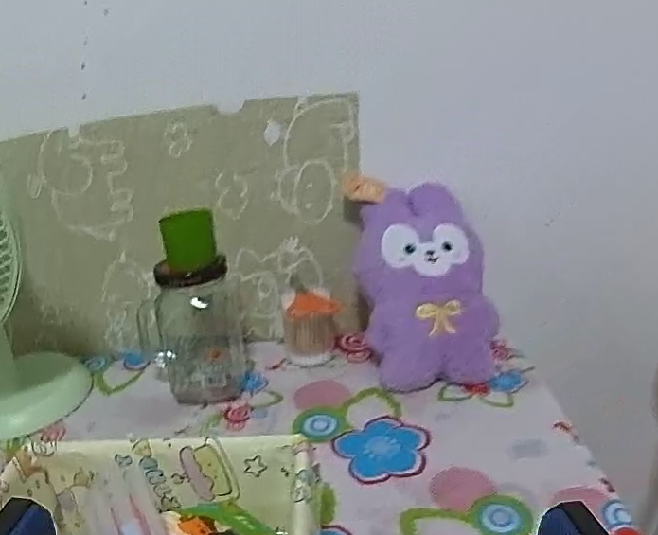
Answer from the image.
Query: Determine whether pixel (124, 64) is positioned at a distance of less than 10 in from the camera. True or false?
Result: False.
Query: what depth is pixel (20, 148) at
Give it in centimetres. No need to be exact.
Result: Approximately 61 cm.
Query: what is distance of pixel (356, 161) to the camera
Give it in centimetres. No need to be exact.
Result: Approximately 65 cm.
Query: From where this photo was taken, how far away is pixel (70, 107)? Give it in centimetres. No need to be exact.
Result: Approximately 60 cm.
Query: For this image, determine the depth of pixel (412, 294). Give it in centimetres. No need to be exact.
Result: Approximately 57 cm.
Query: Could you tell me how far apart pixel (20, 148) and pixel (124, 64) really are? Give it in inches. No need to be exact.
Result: Approximately 6 in.
